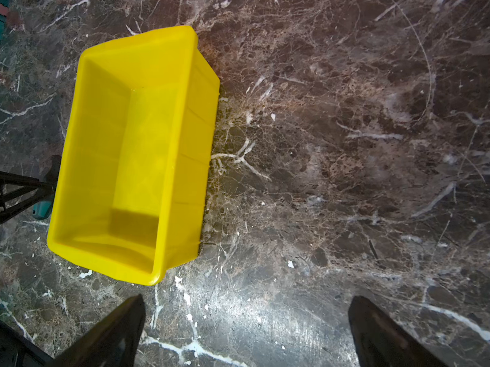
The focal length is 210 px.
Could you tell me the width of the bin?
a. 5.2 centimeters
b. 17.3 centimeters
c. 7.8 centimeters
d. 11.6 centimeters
b.
